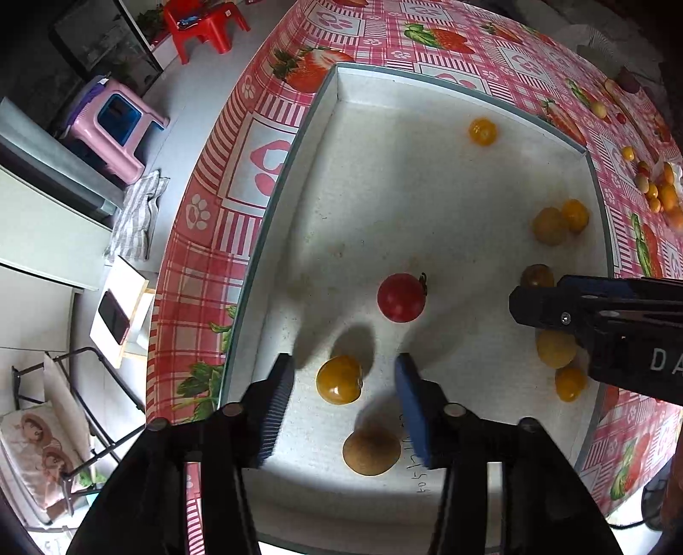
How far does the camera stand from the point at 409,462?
0.12 metres

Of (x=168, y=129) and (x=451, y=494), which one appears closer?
(x=451, y=494)

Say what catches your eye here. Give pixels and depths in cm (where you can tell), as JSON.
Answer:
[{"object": "tan fruit", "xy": [371, 453], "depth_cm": 10.1}, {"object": "pink stool", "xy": [115, 128]}, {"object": "red tomato", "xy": [401, 298], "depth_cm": 11.5}, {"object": "white tray", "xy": [383, 179], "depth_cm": 14.8}, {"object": "yellow tomato", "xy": [340, 380], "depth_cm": 11.1}]

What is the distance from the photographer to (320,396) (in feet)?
0.42

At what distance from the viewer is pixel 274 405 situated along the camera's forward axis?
8.5 centimetres

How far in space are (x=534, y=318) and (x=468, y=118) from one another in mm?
150

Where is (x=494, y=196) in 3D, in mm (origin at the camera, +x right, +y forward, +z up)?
(99, 145, 63)

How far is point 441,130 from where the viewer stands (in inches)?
6.13

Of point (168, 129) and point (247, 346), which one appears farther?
point (168, 129)

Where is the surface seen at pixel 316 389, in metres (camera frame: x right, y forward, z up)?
(-0.014, 0.128, -0.050)

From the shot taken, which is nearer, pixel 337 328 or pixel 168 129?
pixel 337 328

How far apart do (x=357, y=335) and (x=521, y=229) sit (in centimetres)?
12.7

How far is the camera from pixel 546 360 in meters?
0.11

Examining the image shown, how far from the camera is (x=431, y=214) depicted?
0.14 metres

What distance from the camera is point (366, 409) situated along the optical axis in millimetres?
125

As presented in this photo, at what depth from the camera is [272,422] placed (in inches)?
3.16

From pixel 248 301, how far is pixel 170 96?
164.1 cm

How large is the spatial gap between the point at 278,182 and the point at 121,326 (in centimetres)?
70.4
